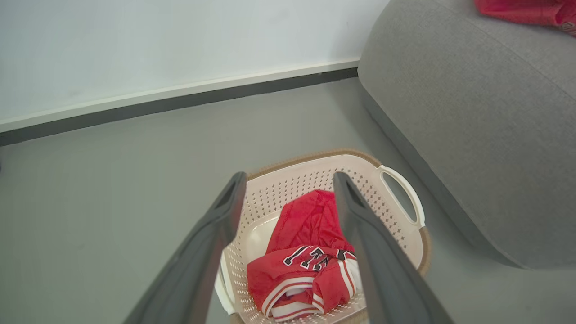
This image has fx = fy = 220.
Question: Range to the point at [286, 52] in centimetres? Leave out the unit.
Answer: 57.2

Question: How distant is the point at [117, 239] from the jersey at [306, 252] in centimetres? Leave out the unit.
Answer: 36.3

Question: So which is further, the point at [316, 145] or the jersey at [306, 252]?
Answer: point at [316, 145]

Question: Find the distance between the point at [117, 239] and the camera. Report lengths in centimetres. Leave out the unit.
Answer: 40.3

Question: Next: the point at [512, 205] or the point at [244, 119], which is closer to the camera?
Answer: point at [512, 205]

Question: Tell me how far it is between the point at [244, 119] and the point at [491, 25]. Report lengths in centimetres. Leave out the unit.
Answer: 52.0

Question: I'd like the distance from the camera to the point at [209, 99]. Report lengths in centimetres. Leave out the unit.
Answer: 59.9

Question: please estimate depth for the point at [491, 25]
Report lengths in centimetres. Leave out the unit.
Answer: 30.9

